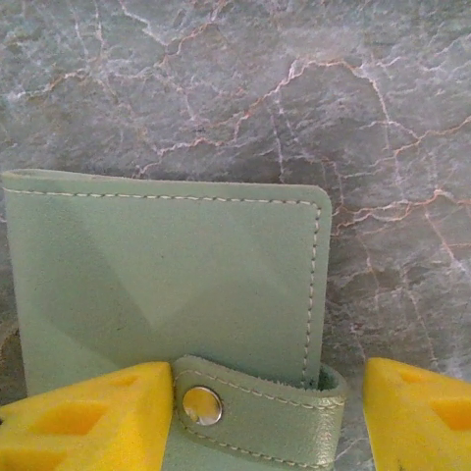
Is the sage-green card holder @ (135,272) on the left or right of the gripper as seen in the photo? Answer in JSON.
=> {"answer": "left"}
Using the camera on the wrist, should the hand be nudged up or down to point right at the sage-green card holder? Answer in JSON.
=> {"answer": "up"}
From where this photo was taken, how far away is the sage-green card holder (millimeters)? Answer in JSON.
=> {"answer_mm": 86}
